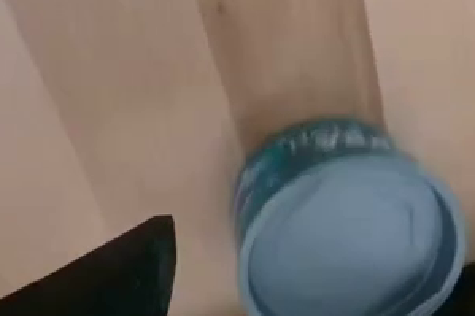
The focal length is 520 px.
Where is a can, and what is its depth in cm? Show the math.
Position in the image: (343, 246)
Endpoints: (238, 244), (463, 231)
Span in the image = sqrt((463 - 238)^2 + (244 - 231)^2) = 225 px
Physical span: about 6.0 cm
Distance = focal length * physical span / span in the image = 520 * 6.0 / 225 = 13.9 cm
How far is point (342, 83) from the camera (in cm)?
14.8
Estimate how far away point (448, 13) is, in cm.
14.6
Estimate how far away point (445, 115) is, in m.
0.158
